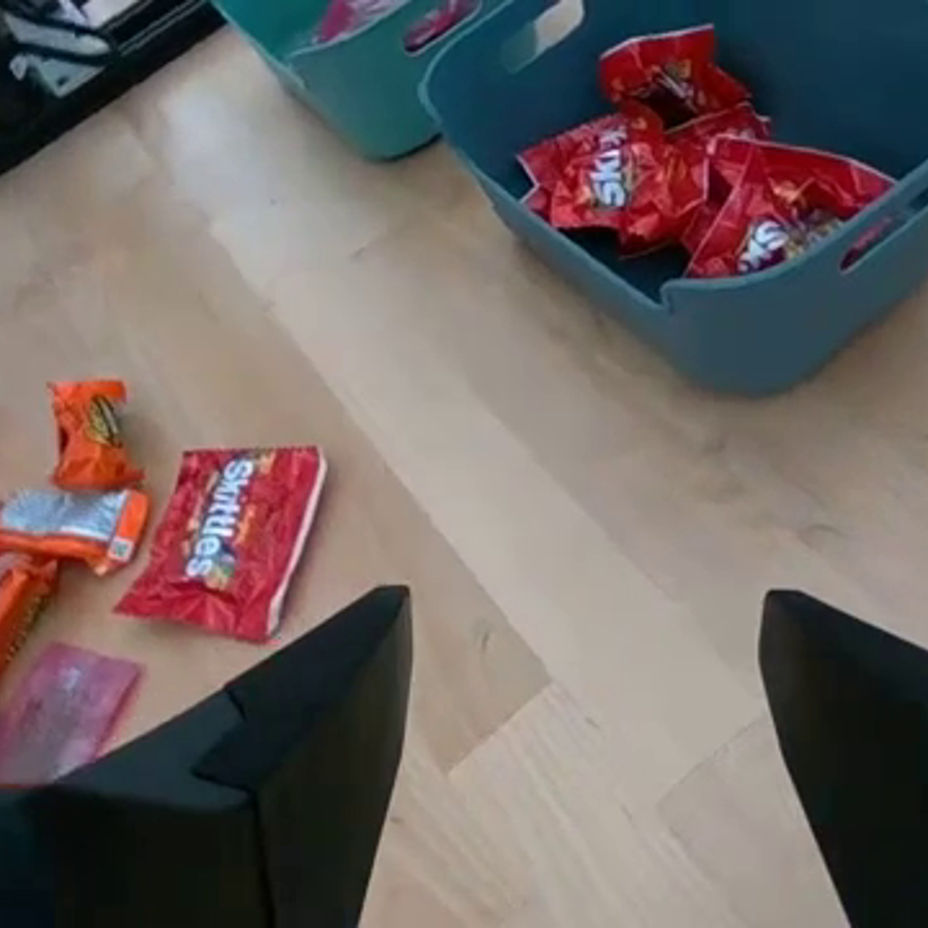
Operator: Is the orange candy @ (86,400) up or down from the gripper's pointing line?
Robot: down
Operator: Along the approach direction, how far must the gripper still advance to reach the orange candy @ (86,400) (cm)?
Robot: 28.2 centimetres
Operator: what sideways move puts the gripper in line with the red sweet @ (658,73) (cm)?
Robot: right by 5.3 centimetres
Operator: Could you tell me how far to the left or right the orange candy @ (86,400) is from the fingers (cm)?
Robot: left by 21.2 centimetres
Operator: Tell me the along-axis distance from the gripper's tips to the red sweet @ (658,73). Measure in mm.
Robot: 304 millimetres
